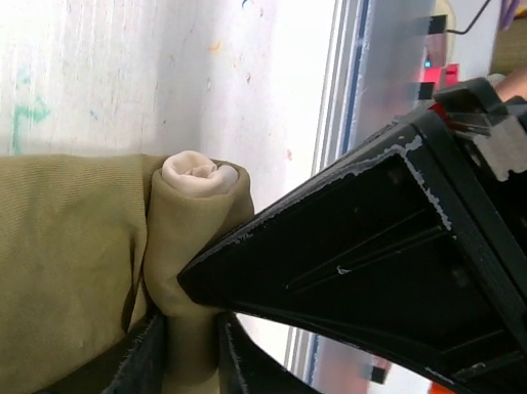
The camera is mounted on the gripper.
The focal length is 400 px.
**Question:** Would a robot that believes the underwear located at (32, 276) is further right than the tight tube located at (186, 235) in this view be mistaken?
**Answer:** yes

**Question:** If the underwear located at (32, 276) is struck on the side facing away from the tight tube located at (186, 235), which way does it get knocked from the camera's view, left or right?
**Answer:** right

